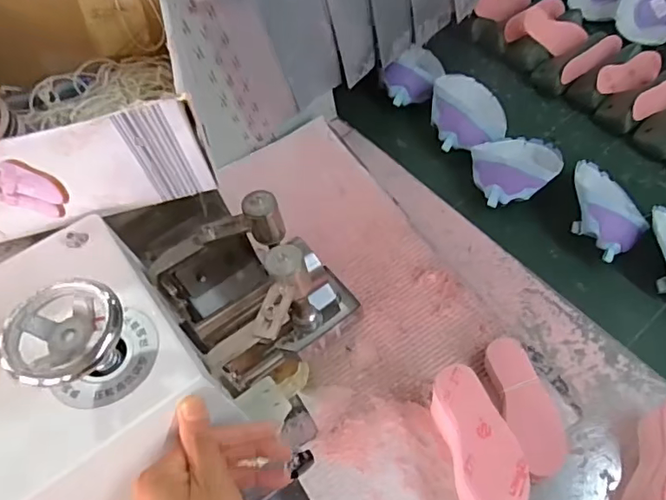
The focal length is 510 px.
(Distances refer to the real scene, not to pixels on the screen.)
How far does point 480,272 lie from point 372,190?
19.4 centimetres

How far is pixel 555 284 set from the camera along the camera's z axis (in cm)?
66.3

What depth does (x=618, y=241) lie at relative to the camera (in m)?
0.632

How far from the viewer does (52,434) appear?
1.081ft

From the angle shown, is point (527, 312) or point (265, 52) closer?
point (527, 312)

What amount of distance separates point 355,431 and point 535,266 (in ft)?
1.115

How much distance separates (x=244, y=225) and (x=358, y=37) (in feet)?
1.379

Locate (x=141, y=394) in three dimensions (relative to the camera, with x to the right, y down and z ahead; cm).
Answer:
(-11.7, 9.1, 33.1)

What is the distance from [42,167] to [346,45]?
497 mm

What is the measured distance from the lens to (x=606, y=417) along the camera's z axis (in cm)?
53.1

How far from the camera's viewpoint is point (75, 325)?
0.324 meters

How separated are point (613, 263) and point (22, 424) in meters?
0.645

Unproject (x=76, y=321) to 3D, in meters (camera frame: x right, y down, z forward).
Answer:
(-0.150, 0.044, 0.325)

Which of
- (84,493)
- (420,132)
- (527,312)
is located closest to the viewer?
(84,493)

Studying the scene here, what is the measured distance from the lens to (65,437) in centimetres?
32.7

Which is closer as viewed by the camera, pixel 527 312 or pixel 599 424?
pixel 599 424

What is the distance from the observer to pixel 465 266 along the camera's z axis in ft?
2.202

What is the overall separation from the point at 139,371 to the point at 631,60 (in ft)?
2.833

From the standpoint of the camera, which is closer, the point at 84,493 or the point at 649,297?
the point at 84,493

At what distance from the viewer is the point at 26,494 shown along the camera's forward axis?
1.022 feet

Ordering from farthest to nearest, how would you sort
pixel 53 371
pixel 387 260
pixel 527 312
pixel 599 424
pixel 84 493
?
pixel 387 260 > pixel 527 312 > pixel 599 424 > pixel 84 493 > pixel 53 371

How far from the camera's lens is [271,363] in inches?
19.74

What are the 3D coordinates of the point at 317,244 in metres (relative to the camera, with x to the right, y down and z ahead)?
(-0.017, -0.006, 0.696)
